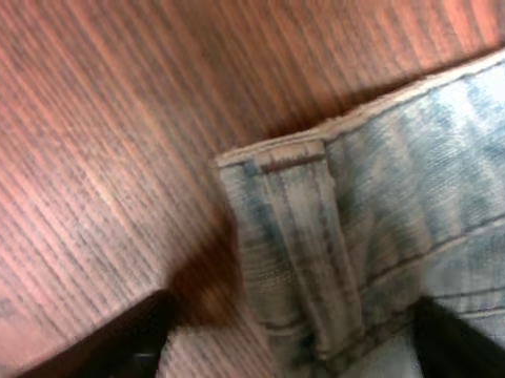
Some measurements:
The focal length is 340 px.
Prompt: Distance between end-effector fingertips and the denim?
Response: 5.4 cm

